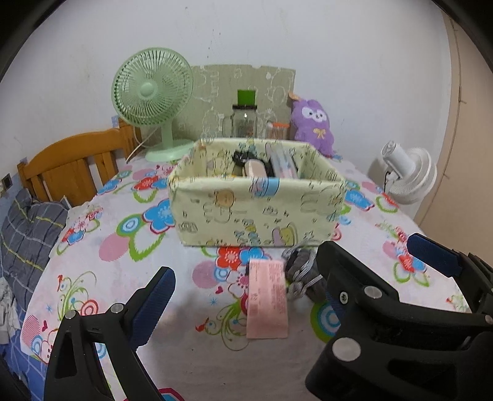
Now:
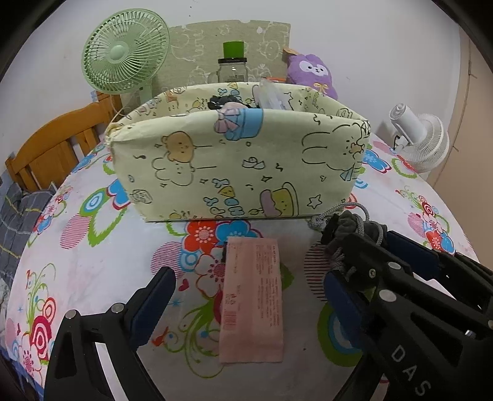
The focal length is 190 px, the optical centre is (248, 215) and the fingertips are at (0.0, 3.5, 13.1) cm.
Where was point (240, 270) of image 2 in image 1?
[259, 279]
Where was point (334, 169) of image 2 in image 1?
[322, 215]
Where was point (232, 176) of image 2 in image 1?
[255, 218]
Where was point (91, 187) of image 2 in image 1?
[124, 211]
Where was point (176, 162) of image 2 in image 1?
[220, 207]
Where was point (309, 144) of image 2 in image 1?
[305, 199]
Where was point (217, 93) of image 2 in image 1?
[238, 147]
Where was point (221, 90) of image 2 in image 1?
[241, 145]
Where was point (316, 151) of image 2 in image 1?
[310, 203]
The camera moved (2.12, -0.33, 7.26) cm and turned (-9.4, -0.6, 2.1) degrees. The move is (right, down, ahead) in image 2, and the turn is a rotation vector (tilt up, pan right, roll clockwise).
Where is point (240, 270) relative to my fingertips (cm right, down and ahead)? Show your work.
In image 1: (259, 279)
Lens distortion: too large to triangulate
Depth ≈ 12.7 cm
Right of the camera = (x - centre x) × depth / focal length = (240 - 248) × 12.7 / 190 = -0.5 cm
Down from the camera = (y - centre y) × depth / focal length = (270 - 215) × 12.7 / 190 = 3.7 cm
From the fingertips = (right, down, depth) - fingertips = (-0.5, 3.7, 12.7) - (0.0, 3.5, 13.1) = (-0.5, 0.2, -0.4) cm
Would the fingertips close on that exact spot? yes
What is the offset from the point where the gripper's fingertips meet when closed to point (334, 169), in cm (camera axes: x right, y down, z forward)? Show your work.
In image 1: (322, 215)
Lens distortion: too large to triangulate
Depth ≈ 12.8 cm
Right of the camera ≈ 6.4 cm
Down from the camera ≈ -3.4 cm
From the fingertips = (right, down, depth) - fingertips = (6.4, -3.4, 12.8) - (0.0, 3.5, 13.1) = (6.4, -6.9, -0.3) cm
Would the fingertips close on that exact spot? no
